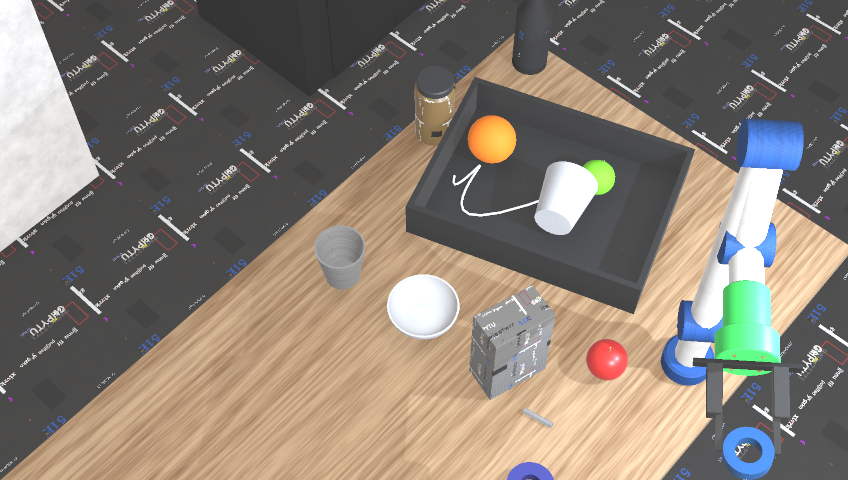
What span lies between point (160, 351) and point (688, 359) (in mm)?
820

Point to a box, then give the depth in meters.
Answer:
[511,341], 1.688 meters

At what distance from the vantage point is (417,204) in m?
1.955

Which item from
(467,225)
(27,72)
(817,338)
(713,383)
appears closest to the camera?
(713,383)

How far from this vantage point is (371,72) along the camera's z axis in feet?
11.058

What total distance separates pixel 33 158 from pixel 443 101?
137.5 centimetres

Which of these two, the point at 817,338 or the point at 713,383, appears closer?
the point at 713,383

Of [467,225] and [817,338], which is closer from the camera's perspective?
[467,225]

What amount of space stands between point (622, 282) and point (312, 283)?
499 mm

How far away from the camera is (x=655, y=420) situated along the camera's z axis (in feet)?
5.918

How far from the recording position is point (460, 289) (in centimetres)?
192.8

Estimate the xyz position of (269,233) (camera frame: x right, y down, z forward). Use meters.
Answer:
(-0.401, -0.017, 3.075)

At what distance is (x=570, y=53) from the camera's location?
3.411 m

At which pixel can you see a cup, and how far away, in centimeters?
(564, 197), 192.3 centimeters

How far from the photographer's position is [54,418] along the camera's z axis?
2792 mm

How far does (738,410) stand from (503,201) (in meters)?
1.102

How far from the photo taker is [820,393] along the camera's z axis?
9.289 ft

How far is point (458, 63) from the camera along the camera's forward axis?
3389 mm

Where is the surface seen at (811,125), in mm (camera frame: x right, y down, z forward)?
(1070, -316, 3270)
